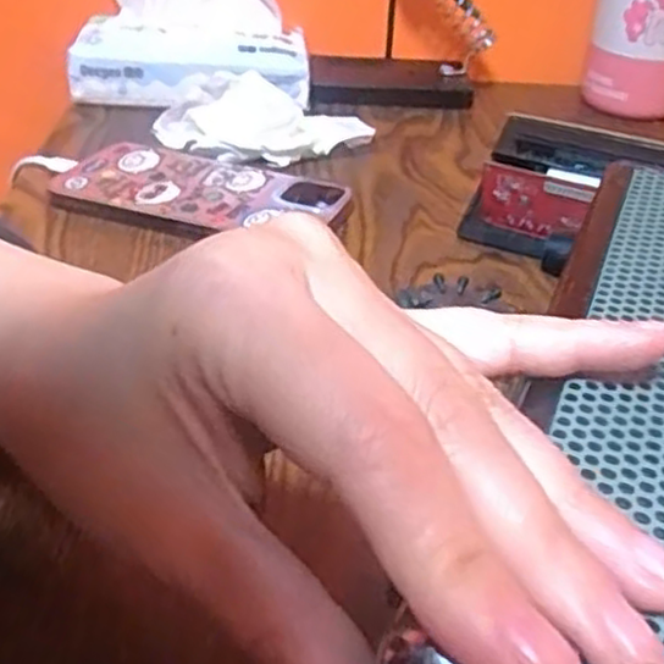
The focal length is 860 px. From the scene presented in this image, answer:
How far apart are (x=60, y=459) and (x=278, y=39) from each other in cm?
47.4

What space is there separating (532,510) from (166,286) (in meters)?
0.07

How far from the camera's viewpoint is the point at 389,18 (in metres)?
0.63

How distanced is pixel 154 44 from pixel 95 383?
47.8cm

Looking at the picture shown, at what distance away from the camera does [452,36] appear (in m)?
0.61

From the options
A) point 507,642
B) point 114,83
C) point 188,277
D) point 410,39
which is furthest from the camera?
point 410,39

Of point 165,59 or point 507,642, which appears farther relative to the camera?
point 165,59

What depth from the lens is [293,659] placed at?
137 millimetres

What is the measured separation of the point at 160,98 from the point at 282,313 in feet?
1.54

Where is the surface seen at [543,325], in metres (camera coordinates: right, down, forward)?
(0.043, -0.001, 0.172)

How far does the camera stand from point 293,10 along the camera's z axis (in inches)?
25.96

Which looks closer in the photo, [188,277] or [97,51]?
[188,277]

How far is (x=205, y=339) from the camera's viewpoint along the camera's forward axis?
0.427ft

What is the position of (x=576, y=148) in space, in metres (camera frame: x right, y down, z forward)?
(0.114, -0.085, 0.389)

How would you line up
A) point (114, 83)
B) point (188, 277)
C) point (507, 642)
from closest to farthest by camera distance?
point (507, 642) → point (188, 277) → point (114, 83)

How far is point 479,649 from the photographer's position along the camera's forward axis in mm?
111

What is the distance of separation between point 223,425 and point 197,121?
393mm

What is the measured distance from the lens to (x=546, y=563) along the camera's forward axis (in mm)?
120

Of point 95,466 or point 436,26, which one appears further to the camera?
point 436,26

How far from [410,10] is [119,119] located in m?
0.22

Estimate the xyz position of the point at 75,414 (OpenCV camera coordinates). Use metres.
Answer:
(-0.045, 0.014, 0.155)

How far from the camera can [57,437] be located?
158 mm

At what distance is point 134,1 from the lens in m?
0.58
